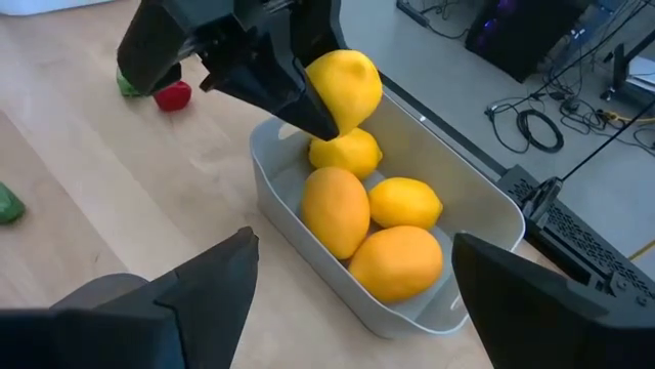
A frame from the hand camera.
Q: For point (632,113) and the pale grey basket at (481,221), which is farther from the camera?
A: point (632,113)
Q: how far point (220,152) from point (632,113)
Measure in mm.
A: roughly 2698mm
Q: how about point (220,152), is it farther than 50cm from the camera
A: no
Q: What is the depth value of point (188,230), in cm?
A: roughly 27.5cm
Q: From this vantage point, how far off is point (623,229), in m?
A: roughly 1.555m
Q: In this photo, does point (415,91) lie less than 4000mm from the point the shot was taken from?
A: yes
